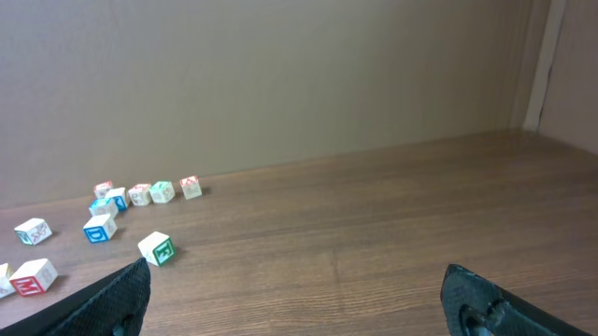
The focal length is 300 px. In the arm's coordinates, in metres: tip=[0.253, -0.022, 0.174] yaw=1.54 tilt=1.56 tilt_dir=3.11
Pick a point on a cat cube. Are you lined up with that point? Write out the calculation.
Cat cube: pixel (34, 276)
Where the gripper would land if lowered straight down: below the image
Offset right in the image ≈ -0.347 m
Offset up in the image ≈ 0.201 m
Image right, in the arm's axes = (cos(yaw), sin(yaw)) = (cos(1.54), sin(1.54)) = (0.031, 1.000)
Image up, in the arm's axes = (-sin(yaw), cos(yaw)) = (-1.000, 0.031)
Move = offset right · image right + offset up · image up = -0.347 · (0.031, 1.000) + 0.201 · (-1.000, 0.031) = (-0.212, -0.341) m
Goal = tip + move = (0.253, -0.022) + (-0.212, -0.341) = (0.041, -0.363) m
Distance to move = √((-0.212)² + (-0.341)²) = 0.402 m
Lined up (within 0.02 m)? 0.402 ≥ 0.02, so no
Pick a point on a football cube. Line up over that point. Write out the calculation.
Football cube: pixel (156, 246)
Where the gripper would land if lowered straight down: below the image
Offset right in the image ≈ -0.204 m
Offset up in the image ≈ 0.235 m
Image right, in the arm's axes = (cos(yaw), sin(yaw)) = (cos(1.54), sin(1.54)) = (0.031, 1.000)
Image up, in the arm's axes = (-sin(yaw), cos(yaw)) = (-1.000, 0.031)
Move = offset right · image right + offset up · image up = -0.204 · (0.031, 1.000) + 0.235 · (-1.000, 0.031) = (-0.241, -0.197) m
Goal = tip + move = (0.253, -0.022) + (-0.241, -0.197) = (0.012, -0.219) m
Distance to move = √((-0.241)² + (-0.197)²) = 0.311 m
Already lined up (within 0.02 m)? 0.311 ≥ 0.02, so no
